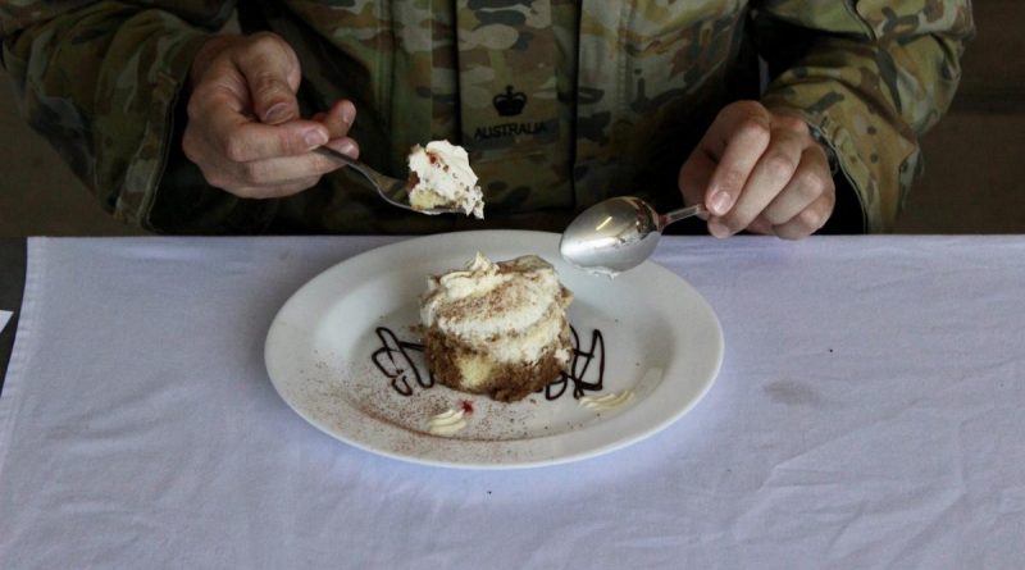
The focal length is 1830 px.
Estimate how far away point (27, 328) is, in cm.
99.2
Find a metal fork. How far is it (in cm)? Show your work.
Location: (383, 183)
Endpoints: (317, 147), (460, 213)
Apparent size = √((460 − 317)² + (213 − 147)²) = 157 px
True size ≈ 9.0 cm
Distance = focal length × true size / apparent size = 1830 × 9.0 / 157 = 104.9 cm
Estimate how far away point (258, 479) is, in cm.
88.5
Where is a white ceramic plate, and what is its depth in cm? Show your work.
Location: (492, 434)
Endpoints: (265, 354), (719, 361)
Apparent size = √((719 − 265)² + (361 − 354)²) = 454 px
True size ≈ 24.2 cm
Distance = focal length × true size / apparent size = 1830 × 24.2 / 454 = 97.5 cm
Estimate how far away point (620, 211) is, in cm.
102.9
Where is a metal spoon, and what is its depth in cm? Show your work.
Location: (618, 233)
Endpoints: (560, 251), (704, 206)
Apparent size = √((704 − 560)² + (251 − 206)²) = 151 px
True size ≈ 8.4 cm
Distance = focal length × true size / apparent size = 1830 × 8.4 / 151 = 101.8 cm
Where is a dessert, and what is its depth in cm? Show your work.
Location: (497, 327)
Endpoints: (424, 333), (568, 322)
Apparent size = √((568 − 424)² + (333 − 322)²) = 144 px
True size ≈ 7.7 cm
Distance = focal length × true size / apparent size = 1830 × 7.7 / 144 = 97.9 cm
